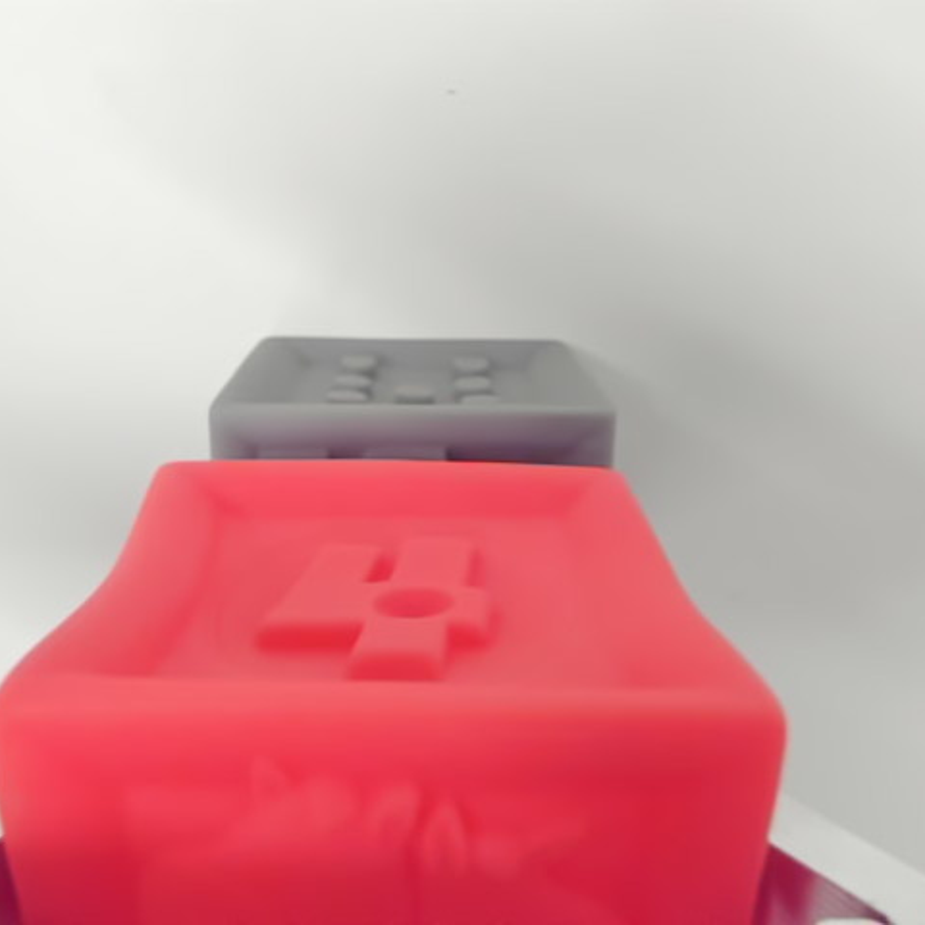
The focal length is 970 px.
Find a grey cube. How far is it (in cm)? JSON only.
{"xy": [305, 396], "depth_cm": 13.9}
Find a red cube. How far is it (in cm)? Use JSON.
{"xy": [330, 785], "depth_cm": 7.2}
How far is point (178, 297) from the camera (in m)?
0.178
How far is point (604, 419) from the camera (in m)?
0.132
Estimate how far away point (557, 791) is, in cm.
7.2
